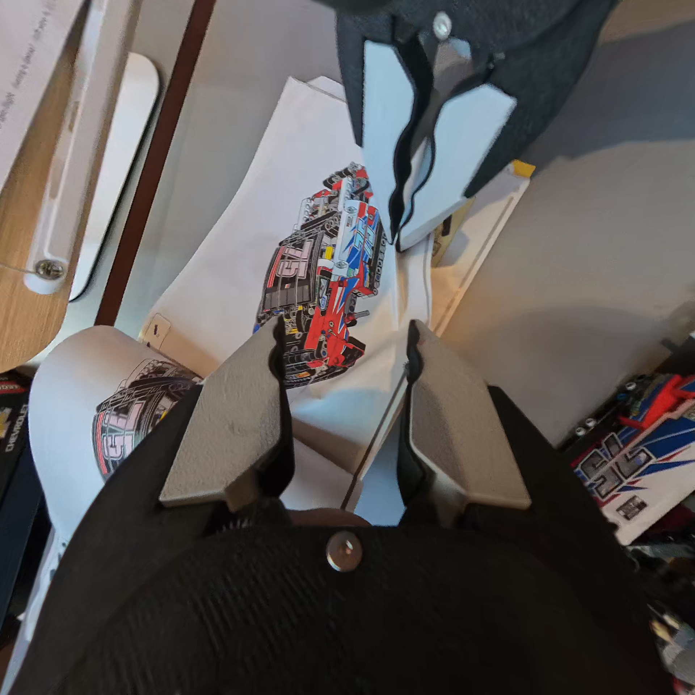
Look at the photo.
- How much distance separates the camera from the point at [346, 466] (centimetres)?
- Looks like 18.2 cm.
- In this picture, how far from the camera is the point at [593, 419] (centimetres)?
- Its depth is about 18.0 cm.
- how far apart the point at [500, 350] and the point at [110, 1]
(Unit: centimetres)
- Just about 31.3 cm.
